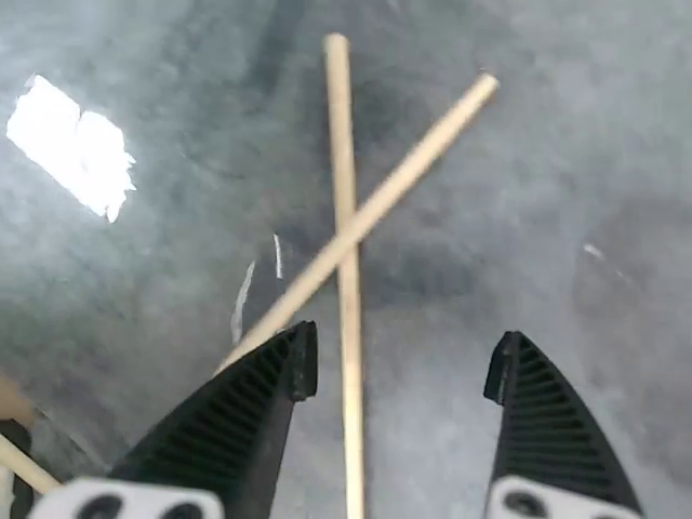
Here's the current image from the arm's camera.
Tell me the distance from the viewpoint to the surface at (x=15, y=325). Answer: Roughly 0.156 m from the viewpoint.
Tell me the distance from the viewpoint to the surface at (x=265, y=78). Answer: Roughly 0.139 m from the viewpoint.
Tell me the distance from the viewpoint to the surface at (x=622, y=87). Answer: Roughly 0.139 m from the viewpoint.
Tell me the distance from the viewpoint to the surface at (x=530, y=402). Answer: Roughly 0.099 m from the viewpoint.
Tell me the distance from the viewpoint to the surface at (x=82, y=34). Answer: Roughly 0.135 m from the viewpoint.
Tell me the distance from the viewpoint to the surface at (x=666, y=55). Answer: Roughly 0.137 m from the viewpoint.
